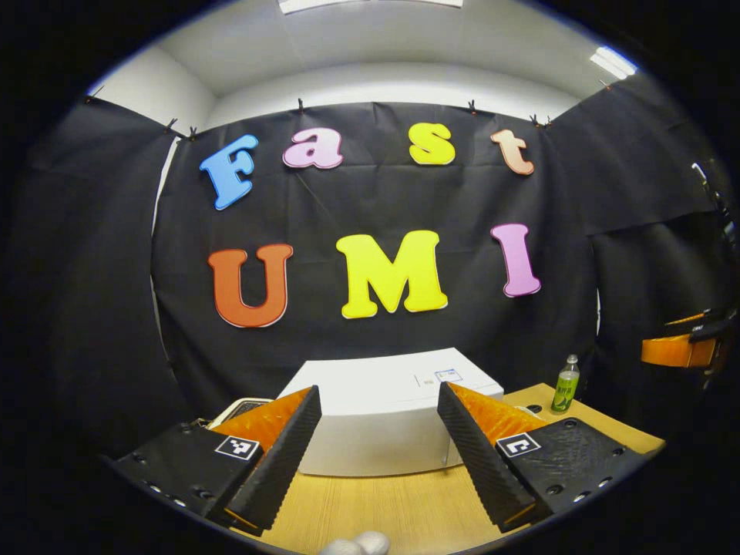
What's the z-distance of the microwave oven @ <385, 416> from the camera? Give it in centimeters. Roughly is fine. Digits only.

33

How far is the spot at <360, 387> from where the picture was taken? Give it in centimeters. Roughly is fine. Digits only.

42

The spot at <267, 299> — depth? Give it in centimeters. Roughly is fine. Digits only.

74

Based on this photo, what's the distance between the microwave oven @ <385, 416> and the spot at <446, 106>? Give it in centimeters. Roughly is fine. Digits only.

129

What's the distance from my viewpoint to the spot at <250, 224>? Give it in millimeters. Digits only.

755

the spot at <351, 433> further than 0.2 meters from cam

Yes

